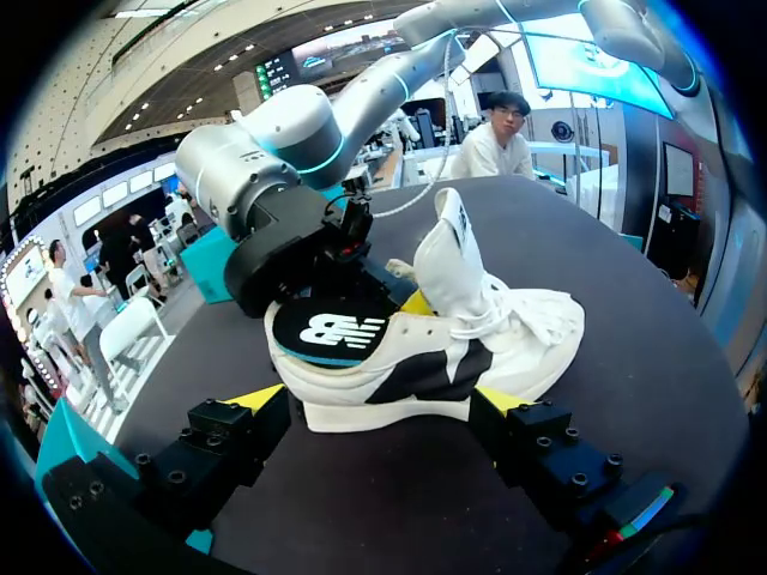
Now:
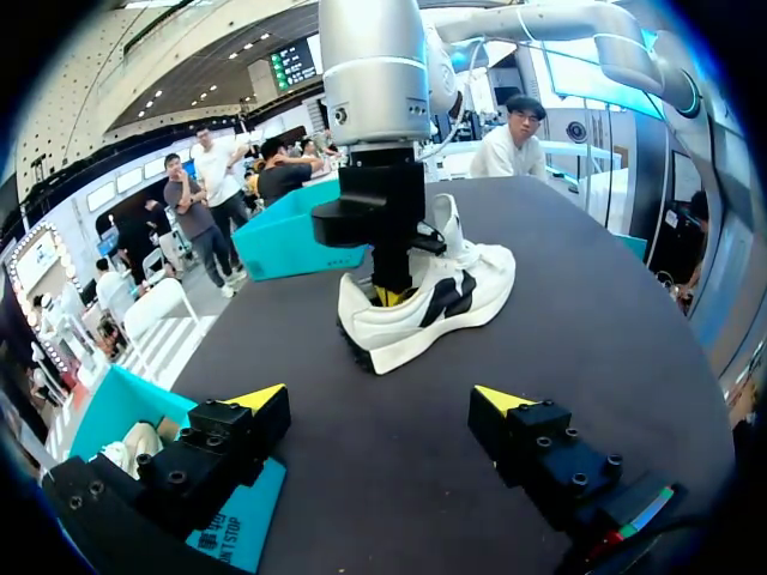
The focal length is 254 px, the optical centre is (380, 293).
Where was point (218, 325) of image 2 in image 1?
[171, 352]
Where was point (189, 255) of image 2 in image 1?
[174, 271]
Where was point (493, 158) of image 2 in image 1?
[475, 158]
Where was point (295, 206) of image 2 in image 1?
hidden
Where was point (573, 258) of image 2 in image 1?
[576, 262]
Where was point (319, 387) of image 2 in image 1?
hidden
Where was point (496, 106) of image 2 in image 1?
[480, 111]
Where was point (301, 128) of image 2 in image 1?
hidden
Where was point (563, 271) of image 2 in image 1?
[566, 280]
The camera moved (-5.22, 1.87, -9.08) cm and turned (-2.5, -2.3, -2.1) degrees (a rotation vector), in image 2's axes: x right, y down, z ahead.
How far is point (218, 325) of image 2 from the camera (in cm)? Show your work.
Same point in image 1: (171, 352)
Lens distortion: too large to triangulate
Depth ≈ 48.9 cm
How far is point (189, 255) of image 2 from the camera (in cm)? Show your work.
Same point in image 1: (174, 271)
Lens distortion: too large to triangulate
Depth ≈ 398.7 cm
